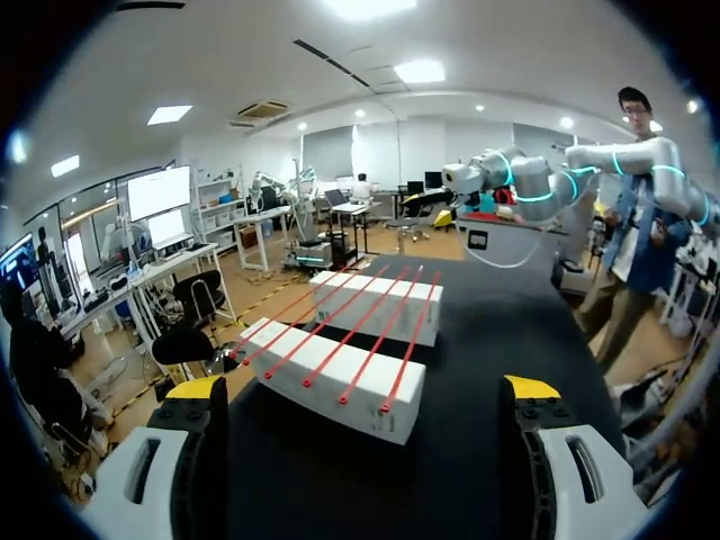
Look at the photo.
If you measured straight from point (246, 145) to point (269, 348) with a ruler, what would you get? A rough figure will do. Reply in plain English.
I'd say 5.8 m.
how far is it point (306, 140) to point (500, 218)
A rough figure will do. Reply in plain English.
Roughly 5.9 m in a straight line.
camera distance: point (164, 309) less than point (269, 348)? (yes/no)
no
